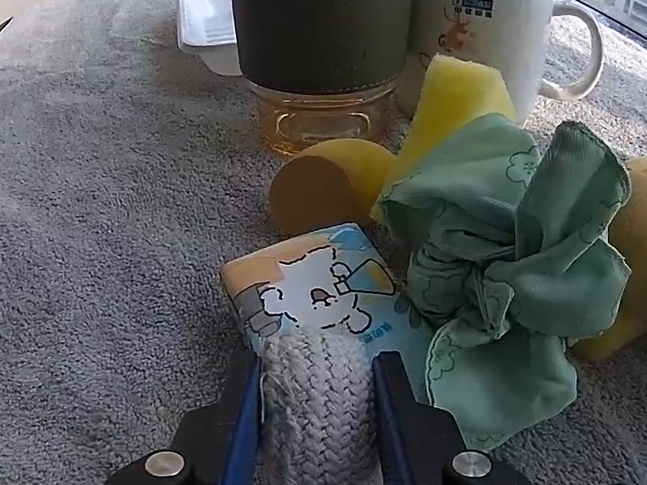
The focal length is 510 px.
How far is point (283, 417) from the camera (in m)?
0.104
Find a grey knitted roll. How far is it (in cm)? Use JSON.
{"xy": [321, 446], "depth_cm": 10.0}
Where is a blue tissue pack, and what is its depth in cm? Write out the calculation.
Location: (311, 290)
Endpoints: (226, 264), (422, 322)
Apparent size = √((422 − 226)² + (322 − 264)²) = 204 px
Physical size ≈ 6.6 cm
Depth = focal length × physical size / apparent size = 510 × 6.6 / 204 = 16.5 cm
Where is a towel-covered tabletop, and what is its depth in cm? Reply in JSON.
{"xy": [33, 290], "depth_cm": 19.6}
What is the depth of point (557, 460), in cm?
13.8
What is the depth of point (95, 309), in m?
0.189
